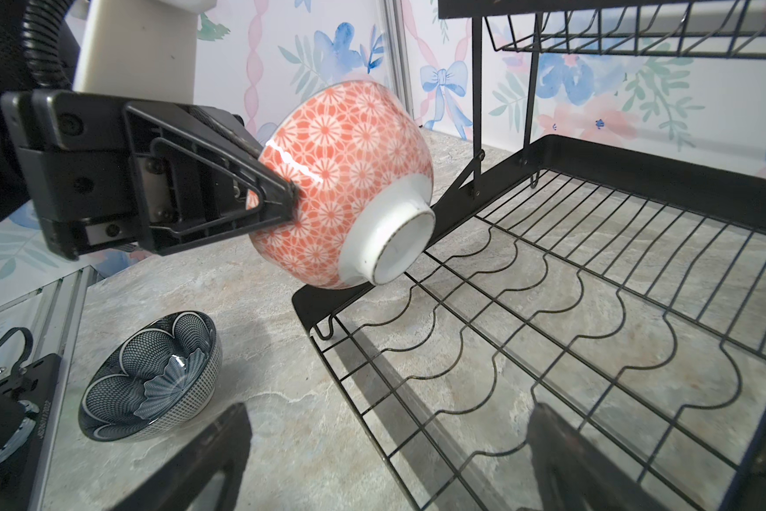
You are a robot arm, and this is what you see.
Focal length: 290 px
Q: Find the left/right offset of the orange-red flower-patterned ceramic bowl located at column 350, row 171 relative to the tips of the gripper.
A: Left: 0.8 in
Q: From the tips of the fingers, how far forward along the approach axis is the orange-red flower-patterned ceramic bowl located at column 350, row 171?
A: 2.7 in
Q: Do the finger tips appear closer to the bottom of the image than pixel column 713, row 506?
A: No
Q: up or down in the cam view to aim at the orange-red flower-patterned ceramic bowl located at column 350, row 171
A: Up
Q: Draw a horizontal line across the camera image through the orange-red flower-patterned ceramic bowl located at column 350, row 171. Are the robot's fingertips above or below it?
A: Below
